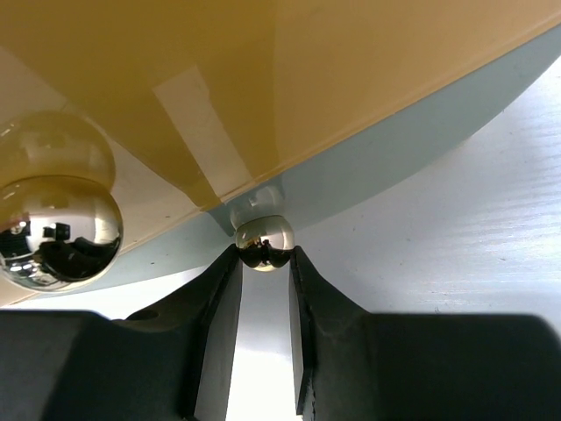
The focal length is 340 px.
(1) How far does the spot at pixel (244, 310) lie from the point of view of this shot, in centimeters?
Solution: 20.4 centimeters
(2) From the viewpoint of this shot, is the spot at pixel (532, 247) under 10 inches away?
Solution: yep
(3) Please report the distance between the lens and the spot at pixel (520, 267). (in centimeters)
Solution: 14.1 centimeters
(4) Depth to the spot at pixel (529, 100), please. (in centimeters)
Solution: 14.4 centimeters
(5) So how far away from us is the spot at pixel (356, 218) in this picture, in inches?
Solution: 6.9 inches
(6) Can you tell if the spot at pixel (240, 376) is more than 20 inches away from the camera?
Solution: nope
